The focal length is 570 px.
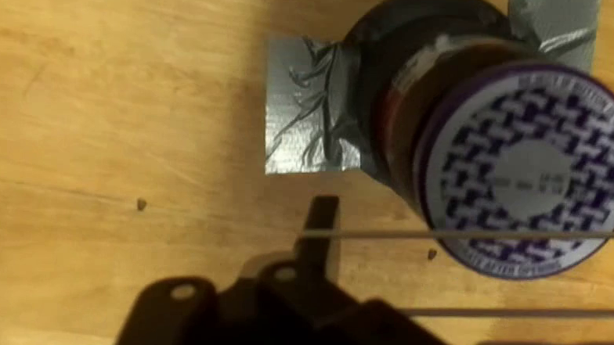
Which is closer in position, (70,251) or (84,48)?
(84,48)

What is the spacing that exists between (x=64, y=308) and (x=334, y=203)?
23.9cm

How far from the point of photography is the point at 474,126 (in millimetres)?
149

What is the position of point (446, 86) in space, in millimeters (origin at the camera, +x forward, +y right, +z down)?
(159, 40, -25)

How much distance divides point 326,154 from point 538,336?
0.172 m

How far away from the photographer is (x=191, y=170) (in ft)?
1.000

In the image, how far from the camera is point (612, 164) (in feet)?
0.503

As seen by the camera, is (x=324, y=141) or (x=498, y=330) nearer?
(x=324, y=141)

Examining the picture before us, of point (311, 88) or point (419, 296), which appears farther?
point (419, 296)

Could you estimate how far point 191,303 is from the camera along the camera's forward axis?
0.108 metres

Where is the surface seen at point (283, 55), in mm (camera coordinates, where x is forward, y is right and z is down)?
(281, -11, -57)

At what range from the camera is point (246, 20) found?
27.7cm

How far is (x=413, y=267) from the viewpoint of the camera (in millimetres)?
321

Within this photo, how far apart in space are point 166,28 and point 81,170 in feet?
0.280

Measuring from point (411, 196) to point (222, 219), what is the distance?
162 mm

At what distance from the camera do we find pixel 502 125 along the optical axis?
0.491 ft

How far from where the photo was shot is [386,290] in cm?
32.6
